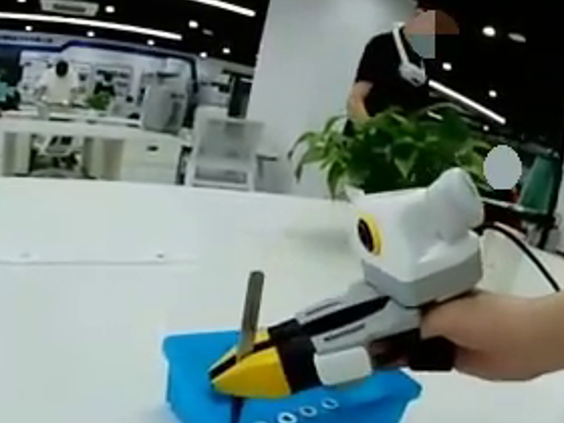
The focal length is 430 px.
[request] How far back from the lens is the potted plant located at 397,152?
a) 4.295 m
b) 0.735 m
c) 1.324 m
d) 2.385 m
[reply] b
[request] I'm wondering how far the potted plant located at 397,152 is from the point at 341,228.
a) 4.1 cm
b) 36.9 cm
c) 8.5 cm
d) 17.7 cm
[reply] b
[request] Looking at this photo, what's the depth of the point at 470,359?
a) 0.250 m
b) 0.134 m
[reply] a
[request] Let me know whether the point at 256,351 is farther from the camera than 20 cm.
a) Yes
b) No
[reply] a
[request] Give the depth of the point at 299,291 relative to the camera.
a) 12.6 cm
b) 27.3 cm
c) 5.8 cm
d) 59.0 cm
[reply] d
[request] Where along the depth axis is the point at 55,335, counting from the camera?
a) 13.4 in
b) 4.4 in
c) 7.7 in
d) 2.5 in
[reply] a
